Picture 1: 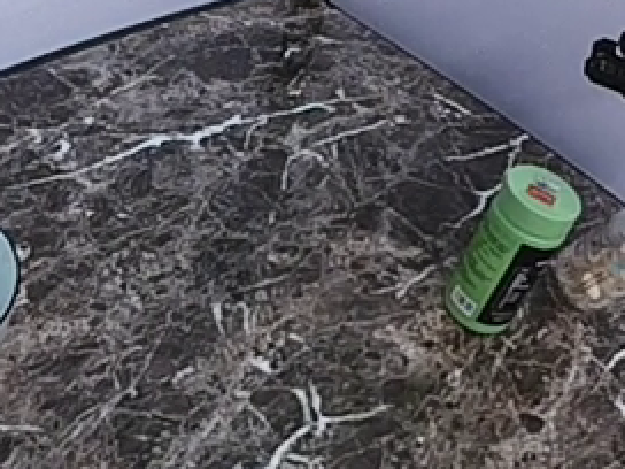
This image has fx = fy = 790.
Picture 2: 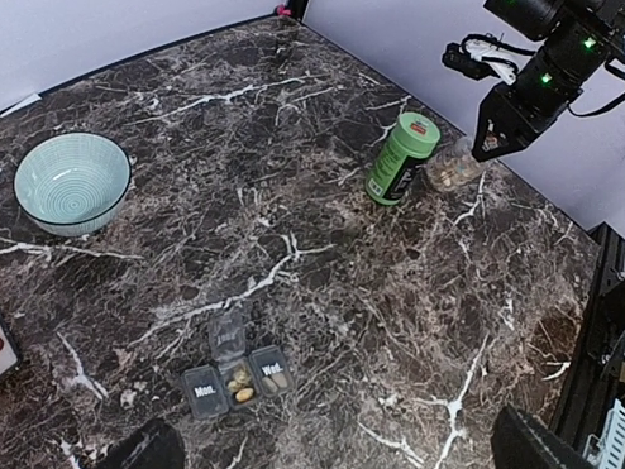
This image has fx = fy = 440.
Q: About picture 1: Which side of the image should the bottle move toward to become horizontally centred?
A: left
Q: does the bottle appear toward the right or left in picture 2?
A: right
